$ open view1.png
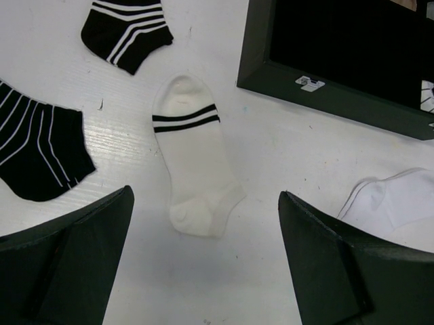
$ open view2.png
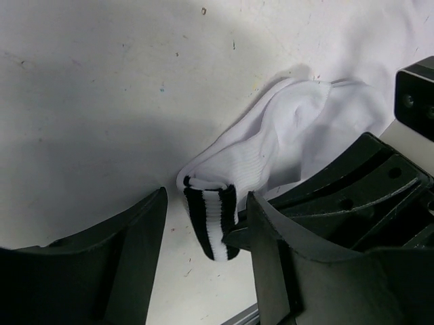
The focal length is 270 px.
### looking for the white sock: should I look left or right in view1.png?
right

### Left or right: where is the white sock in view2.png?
right

